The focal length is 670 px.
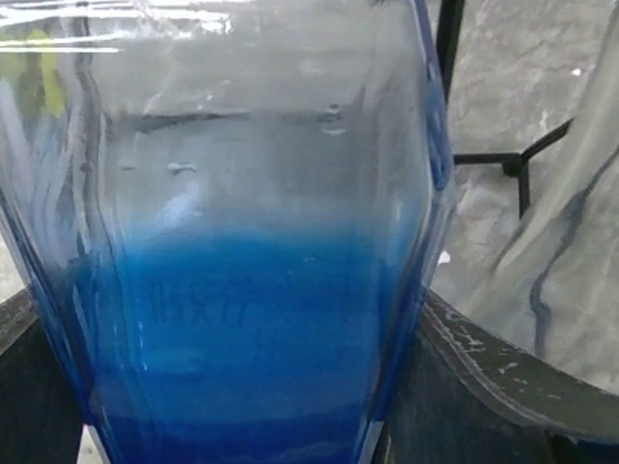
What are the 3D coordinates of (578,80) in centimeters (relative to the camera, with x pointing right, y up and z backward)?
(14.0, 7.9, -34.9)

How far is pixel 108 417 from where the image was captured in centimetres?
10.1

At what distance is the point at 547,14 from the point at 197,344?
12.78 inches

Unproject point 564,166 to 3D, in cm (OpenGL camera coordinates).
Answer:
(6.1, 1.6, -16.2)

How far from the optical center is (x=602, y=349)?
18.2cm

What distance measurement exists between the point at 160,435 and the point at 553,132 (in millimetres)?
296

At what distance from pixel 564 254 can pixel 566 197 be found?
0.016m

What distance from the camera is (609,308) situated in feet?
0.576

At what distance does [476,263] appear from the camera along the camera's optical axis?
1.098 feet

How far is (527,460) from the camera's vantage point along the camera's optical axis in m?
0.067

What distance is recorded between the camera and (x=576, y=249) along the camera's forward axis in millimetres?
170

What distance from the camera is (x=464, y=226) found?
0.336m

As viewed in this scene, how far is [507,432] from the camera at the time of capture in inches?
2.83

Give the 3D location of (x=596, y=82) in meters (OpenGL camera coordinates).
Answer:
(0.064, 0.034, -0.150)

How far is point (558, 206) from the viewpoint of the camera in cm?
16.7

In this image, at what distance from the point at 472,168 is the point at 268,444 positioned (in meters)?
0.257
